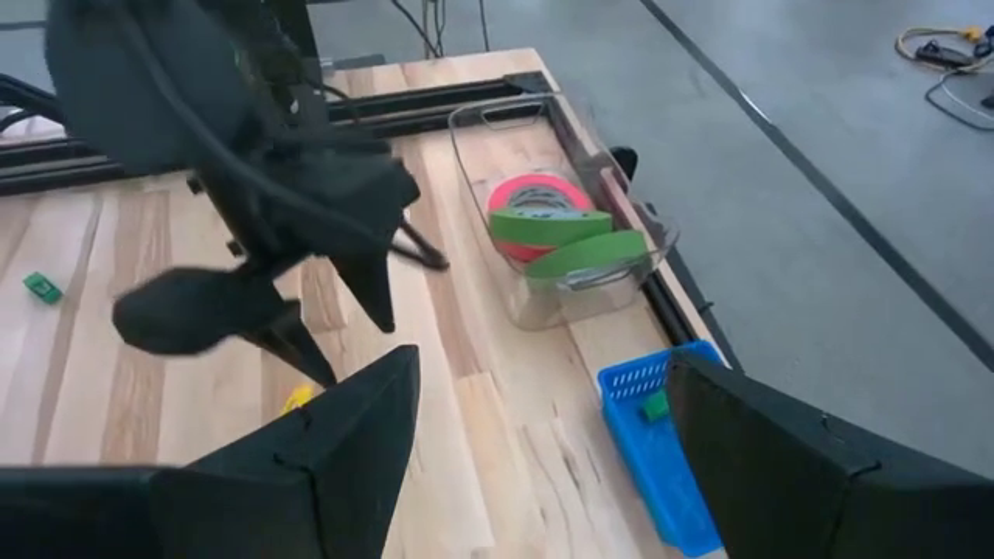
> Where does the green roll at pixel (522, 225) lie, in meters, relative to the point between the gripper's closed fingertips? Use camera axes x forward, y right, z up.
(0.357, 0.012, 0.070)
